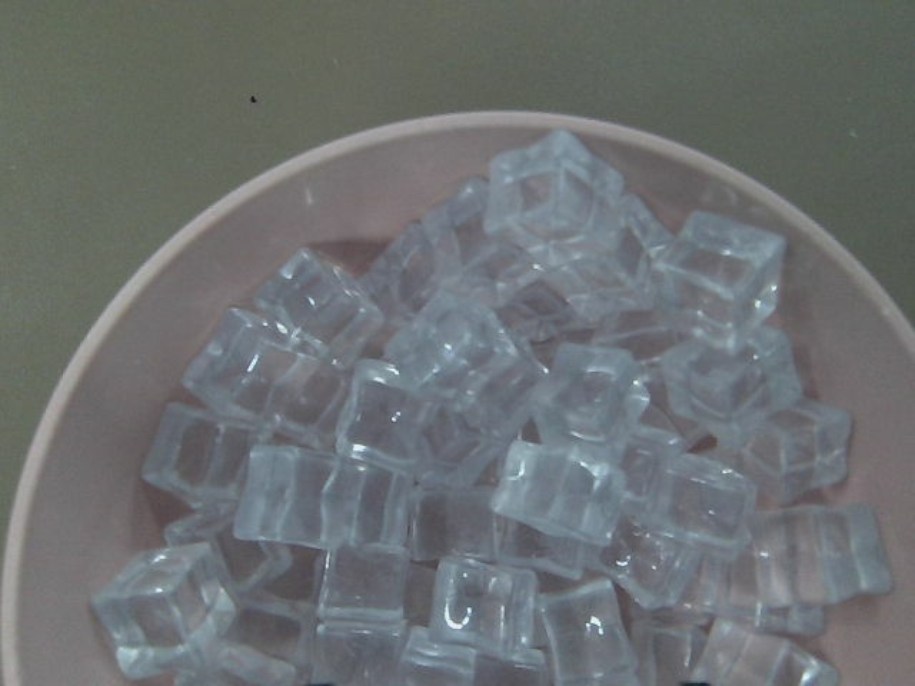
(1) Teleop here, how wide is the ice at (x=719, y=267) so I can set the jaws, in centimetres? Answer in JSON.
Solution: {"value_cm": 2.8}
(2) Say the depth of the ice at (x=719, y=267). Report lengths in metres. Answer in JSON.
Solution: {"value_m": 0.141}
